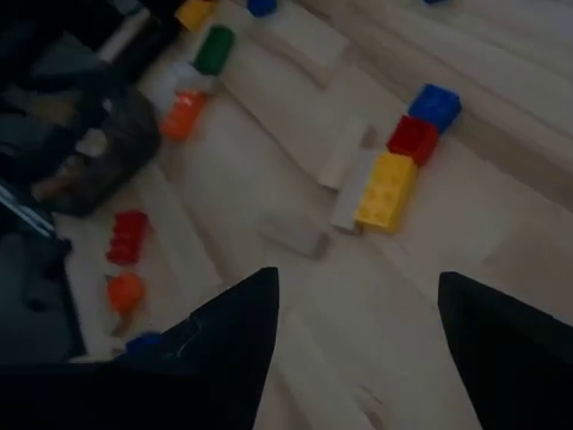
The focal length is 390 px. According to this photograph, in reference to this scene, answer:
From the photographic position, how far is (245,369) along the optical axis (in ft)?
0.25

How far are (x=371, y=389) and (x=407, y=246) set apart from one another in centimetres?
11.4

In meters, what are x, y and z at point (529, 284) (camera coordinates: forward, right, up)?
(0.251, 0.168, -0.048)

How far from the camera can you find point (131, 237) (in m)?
0.49

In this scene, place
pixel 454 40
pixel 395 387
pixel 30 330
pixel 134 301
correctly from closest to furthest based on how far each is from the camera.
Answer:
1. pixel 395 387
2. pixel 454 40
3. pixel 134 301
4. pixel 30 330

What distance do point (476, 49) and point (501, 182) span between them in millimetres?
135

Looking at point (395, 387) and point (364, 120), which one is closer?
point (395, 387)

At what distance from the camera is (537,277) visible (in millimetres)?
249

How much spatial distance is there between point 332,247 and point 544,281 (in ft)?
0.55

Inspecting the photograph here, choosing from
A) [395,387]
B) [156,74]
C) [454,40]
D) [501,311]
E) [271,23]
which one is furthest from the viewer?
[156,74]

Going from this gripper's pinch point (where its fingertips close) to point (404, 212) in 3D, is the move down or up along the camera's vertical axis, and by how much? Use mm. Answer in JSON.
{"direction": "up", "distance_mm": 22}

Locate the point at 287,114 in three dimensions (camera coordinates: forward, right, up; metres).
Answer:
(0.438, 0.002, 0.113)

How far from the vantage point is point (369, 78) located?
39.2cm

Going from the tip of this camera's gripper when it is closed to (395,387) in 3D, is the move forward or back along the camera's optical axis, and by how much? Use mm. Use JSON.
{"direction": "forward", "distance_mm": 169}

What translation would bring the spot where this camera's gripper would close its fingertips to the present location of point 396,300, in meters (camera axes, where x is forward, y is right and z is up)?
(0.190, 0.065, -0.048)

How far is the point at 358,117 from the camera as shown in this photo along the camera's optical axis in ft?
1.25

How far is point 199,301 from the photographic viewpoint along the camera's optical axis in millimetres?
410

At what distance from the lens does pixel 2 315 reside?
60.7cm

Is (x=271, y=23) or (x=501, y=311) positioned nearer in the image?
(x=501, y=311)

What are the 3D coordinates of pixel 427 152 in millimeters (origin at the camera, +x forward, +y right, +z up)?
(319, 120, 53)

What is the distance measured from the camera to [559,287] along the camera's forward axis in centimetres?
24.0

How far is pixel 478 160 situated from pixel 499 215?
51 millimetres

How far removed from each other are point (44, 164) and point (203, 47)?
0.30 metres

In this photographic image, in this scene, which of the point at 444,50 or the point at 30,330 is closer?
the point at 444,50

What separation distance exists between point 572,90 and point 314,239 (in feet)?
0.78

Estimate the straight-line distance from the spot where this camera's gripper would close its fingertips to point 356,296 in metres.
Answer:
0.22

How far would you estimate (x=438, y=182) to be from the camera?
0.31 m
